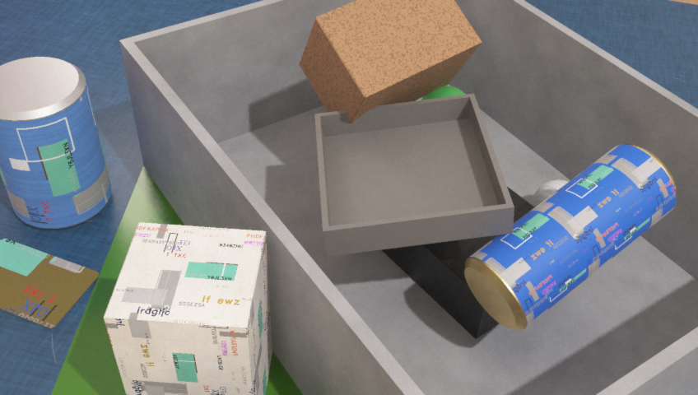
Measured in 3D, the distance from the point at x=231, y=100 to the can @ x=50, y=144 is 16.0 cm.
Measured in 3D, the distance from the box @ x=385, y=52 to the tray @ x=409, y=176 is 8.5 cm.
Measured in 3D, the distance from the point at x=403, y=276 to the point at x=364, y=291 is 3.3 cm.
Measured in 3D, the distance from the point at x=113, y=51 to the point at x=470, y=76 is 35.2 cm.
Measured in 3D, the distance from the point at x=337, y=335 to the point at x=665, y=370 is 15.9 cm.
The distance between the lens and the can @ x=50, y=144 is 52.0 cm.
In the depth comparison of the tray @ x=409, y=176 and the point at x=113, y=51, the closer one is the tray @ x=409, y=176.
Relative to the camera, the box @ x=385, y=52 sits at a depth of 50.6 cm.
